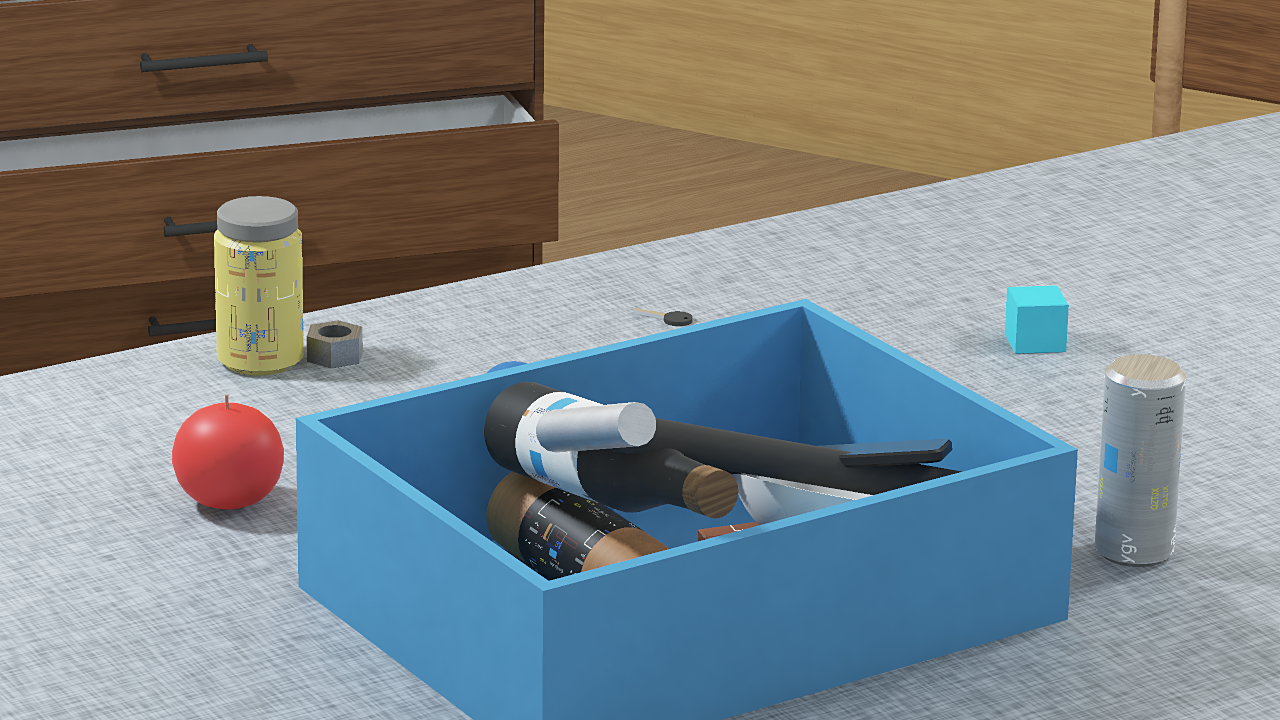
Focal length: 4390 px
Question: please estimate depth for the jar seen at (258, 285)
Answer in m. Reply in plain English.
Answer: The camera is 3.15 metres from the jar seen at (258, 285).

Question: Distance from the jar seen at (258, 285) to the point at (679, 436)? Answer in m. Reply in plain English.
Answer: roughly 0.52 metres

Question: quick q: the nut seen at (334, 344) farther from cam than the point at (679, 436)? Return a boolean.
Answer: True

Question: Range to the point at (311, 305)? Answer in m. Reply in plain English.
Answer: Depth: 4.56 metres.

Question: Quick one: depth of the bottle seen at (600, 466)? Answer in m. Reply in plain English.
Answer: Roughly 2.74 metres from the viewpoint.

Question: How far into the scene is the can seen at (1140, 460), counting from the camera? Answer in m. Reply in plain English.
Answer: Depth: 2.87 metres.

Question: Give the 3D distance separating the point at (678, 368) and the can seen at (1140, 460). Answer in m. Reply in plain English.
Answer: Roughly 0.32 metres.

